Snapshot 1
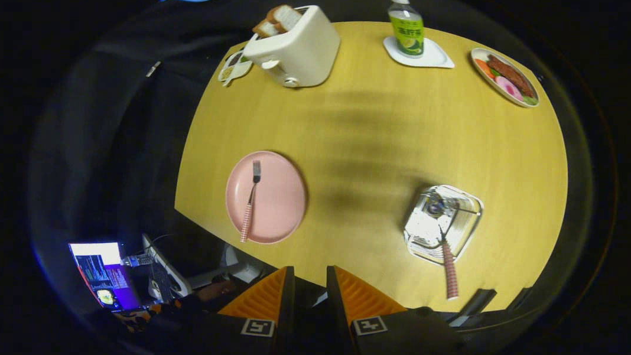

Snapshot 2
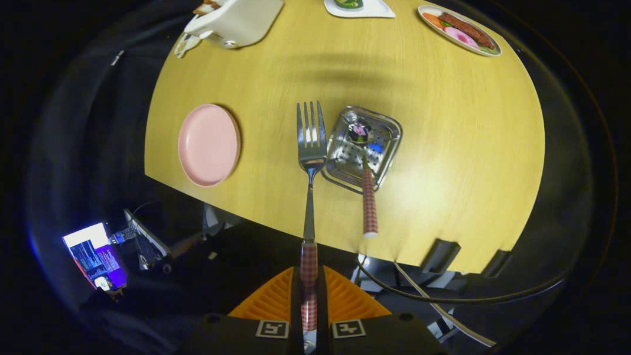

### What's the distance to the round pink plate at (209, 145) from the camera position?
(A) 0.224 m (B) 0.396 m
(B)

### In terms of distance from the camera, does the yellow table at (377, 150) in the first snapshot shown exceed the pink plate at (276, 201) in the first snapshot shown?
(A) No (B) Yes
(A)

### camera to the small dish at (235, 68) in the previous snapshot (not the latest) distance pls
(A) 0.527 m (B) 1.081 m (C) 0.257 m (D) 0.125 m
(A)

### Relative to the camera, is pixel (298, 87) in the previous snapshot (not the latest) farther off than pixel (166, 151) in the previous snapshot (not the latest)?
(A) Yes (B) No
(B)

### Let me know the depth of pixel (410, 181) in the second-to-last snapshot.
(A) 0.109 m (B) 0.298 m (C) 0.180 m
(B)

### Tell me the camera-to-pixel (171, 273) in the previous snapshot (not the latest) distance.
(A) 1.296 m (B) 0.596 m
(B)

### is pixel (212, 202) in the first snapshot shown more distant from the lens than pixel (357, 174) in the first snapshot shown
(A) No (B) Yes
(B)

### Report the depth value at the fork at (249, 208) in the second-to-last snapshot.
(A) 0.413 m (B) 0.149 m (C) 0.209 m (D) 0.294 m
(A)

